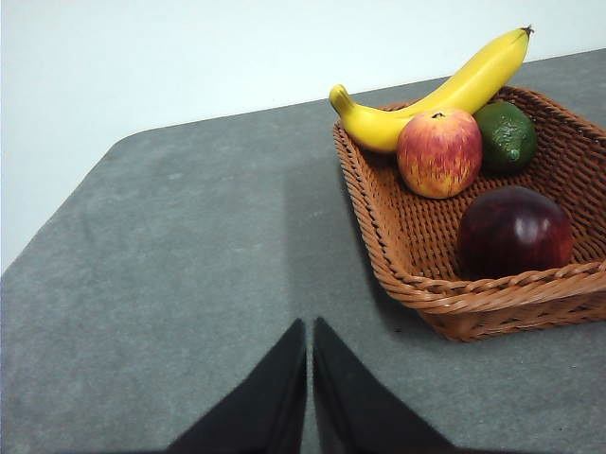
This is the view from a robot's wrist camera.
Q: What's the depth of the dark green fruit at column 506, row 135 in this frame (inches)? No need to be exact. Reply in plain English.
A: From where the picture was taken, the dark green fruit at column 506, row 135 is about 14 in away.
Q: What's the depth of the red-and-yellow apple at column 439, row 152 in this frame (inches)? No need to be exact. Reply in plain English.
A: From where the picture was taken, the red-and-yellow apple at column 439, row 152 is about 13 in away.
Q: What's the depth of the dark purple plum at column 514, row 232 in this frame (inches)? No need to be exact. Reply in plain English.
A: From where the picture was taken, the dark purple plum at column 514, row 232 is about 10 in away.
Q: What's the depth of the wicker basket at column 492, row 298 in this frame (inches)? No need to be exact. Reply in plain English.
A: From where the picture was taken, the wicker basket at column 492, row 298 is about 8 in away.
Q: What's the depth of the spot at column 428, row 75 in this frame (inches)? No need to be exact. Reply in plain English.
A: From where the picture was taken, the spot at column 428, row 75 is about 28 in away.
